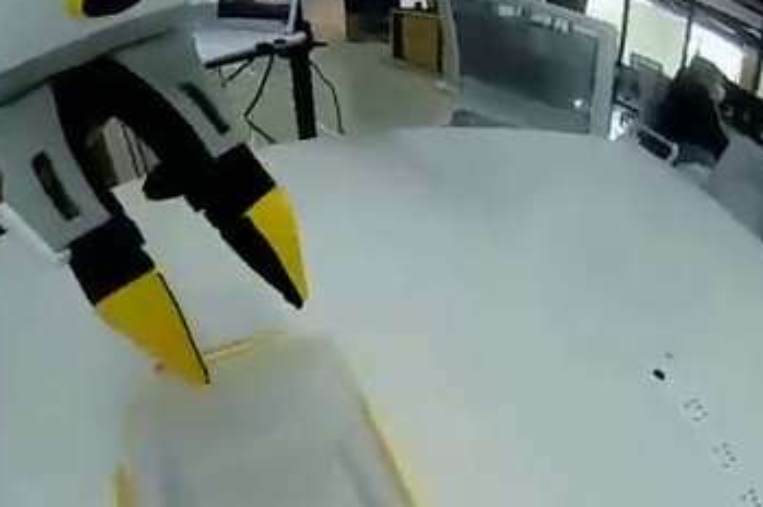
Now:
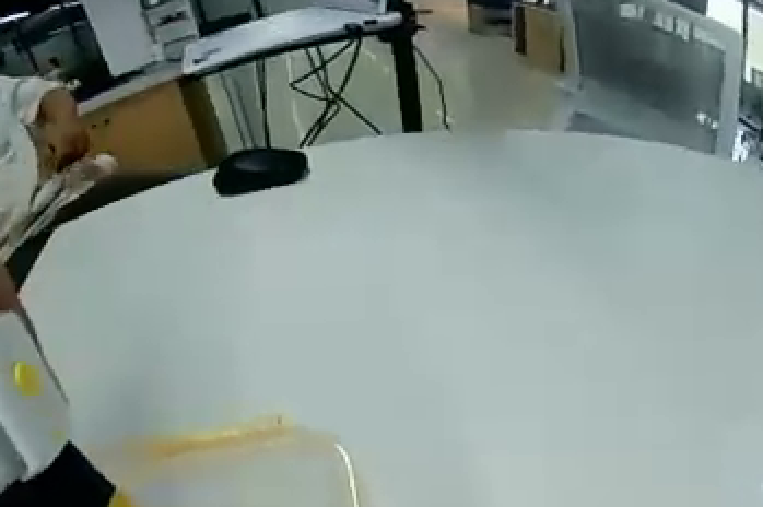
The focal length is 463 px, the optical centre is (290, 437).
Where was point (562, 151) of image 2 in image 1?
[452, 145]
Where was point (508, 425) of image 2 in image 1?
[441, 349]
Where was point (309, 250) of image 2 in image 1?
hidden
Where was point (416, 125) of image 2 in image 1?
[310, 132]
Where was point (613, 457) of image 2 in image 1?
[527, 364]
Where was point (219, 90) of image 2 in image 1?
hidden
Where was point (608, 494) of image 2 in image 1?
[530, 389]
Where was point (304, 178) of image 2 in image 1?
hidden
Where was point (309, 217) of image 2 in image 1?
hidden
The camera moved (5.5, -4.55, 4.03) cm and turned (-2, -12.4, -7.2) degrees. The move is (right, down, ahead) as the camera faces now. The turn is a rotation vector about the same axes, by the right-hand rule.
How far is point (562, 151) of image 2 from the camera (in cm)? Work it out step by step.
Match in image 1: (452, 145)
Lens distortion: too large to triangulate
Estimated depth ≈ 38.2 cm
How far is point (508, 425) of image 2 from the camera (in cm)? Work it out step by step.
Match in image 1: (441, 349)
Lens distortion: too large to triangulate
Estimated depth ≈ 22.4 cm
